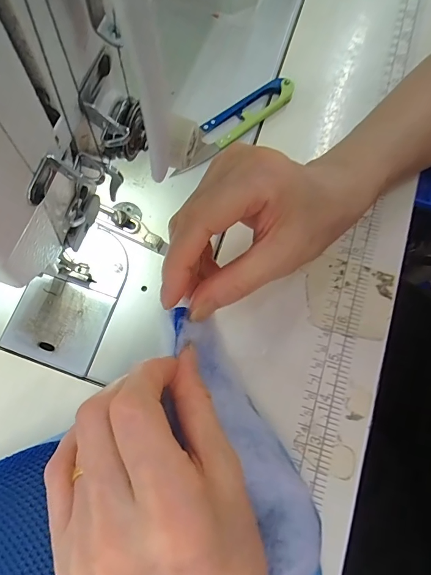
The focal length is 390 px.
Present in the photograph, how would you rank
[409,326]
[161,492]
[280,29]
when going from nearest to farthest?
[161,492] → [280,29] → [409,326]

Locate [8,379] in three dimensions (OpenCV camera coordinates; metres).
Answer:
(-0.133, 0.059, 0.238)

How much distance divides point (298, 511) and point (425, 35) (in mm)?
411

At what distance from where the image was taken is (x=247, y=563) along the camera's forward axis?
148mm

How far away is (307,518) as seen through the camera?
184mm

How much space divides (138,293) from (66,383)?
73 mm

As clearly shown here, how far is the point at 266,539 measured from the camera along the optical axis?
183 mm

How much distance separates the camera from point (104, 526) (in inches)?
4.88

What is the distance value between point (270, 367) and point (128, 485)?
0.451 ft

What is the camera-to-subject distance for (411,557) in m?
0.359

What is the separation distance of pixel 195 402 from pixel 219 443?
1.9 cm

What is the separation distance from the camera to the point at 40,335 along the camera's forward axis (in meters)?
0.244

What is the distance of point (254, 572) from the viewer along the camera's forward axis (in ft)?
0.492

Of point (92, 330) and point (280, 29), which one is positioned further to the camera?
point (280, 29)

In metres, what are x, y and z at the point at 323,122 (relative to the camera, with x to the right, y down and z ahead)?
(0.082, -0.128, 0.310)

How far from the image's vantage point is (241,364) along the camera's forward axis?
24.9 centimetres

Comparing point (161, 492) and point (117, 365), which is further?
point (117, 365)

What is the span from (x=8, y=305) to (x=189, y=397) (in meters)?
0.155

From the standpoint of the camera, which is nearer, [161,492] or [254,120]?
[161,492]

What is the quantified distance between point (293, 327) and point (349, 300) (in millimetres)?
42

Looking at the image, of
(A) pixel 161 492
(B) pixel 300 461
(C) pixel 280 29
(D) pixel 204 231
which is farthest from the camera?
(C) pixel 280 29

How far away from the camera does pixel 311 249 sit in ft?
0.673

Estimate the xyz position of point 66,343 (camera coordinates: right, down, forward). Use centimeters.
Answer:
(-9.7, 3.6, 24.4)
